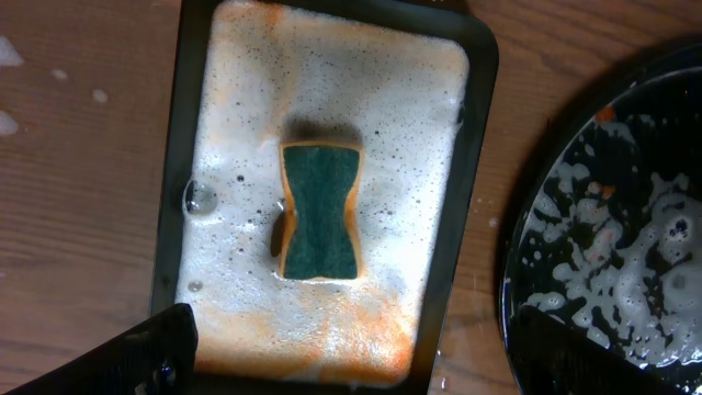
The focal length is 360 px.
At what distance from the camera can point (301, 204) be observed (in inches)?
8.90

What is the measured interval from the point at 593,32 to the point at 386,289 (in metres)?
0.245

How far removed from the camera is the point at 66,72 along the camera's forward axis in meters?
0.229

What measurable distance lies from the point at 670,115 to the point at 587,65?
7.6 centimetres

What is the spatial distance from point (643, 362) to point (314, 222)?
30.6cm

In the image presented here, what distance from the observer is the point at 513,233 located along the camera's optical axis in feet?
0.875

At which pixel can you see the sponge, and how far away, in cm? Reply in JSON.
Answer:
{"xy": [319, 211], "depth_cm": 22.7}

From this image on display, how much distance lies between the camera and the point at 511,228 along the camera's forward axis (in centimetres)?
26.9

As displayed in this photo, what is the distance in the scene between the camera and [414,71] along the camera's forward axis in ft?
0.806

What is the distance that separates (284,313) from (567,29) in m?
0.294

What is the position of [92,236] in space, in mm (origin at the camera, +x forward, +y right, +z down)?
(245, -182, 26)

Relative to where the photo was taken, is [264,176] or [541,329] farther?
[264,176]

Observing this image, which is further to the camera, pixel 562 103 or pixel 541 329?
pixel 562 103

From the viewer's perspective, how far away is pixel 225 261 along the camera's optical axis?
24.8 cm

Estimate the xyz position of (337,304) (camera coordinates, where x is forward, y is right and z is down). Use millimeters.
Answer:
(260, -12, 77)

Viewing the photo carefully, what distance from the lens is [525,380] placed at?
0.087m

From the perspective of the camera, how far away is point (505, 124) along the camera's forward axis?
26.6 centimetres
